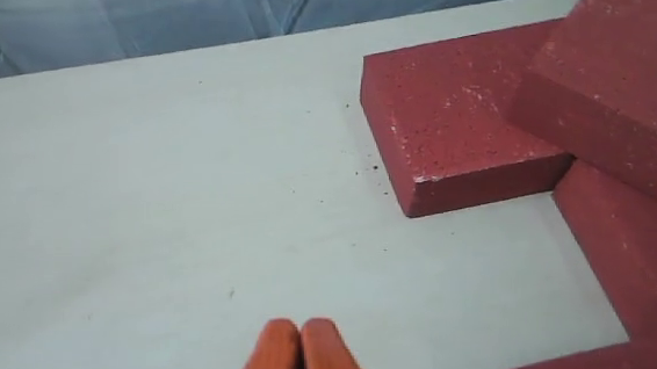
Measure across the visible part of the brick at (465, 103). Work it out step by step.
Real size ~ 12.4 cm
Endpoints: (453, 40), (485, 202)
Apparent size = sqrt((485 - 453)**2 + (202 - 40)**2) = 165 px
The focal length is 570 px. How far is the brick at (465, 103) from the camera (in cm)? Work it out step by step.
Depth = focal length * real size / apparent size = 570 * 12.4 / 165 = 42.8 cm
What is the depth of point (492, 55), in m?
0.424
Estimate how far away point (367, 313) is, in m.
0.376
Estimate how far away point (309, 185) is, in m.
0.428
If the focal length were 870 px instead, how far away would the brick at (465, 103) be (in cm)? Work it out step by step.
Depth = focal length * real size / apparent size = 870 * 12.4 / 165 = 65.4 cm
